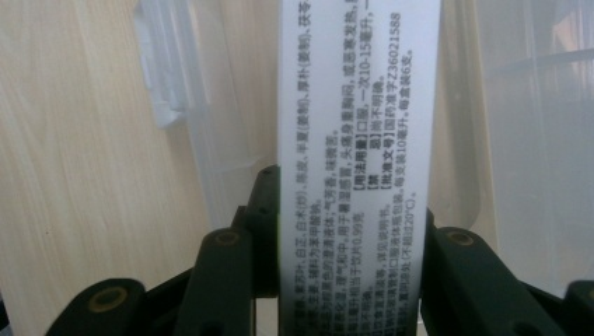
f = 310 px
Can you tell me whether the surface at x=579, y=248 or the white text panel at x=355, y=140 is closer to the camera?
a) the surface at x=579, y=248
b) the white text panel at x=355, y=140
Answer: b
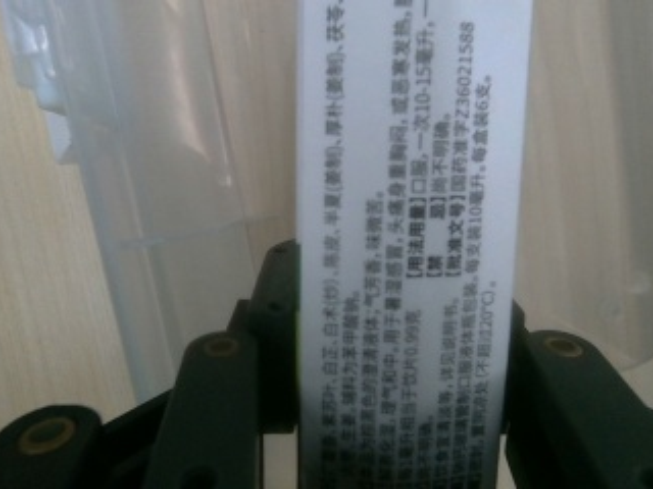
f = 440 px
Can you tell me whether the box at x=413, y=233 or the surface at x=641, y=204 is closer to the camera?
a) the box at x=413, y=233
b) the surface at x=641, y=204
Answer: a
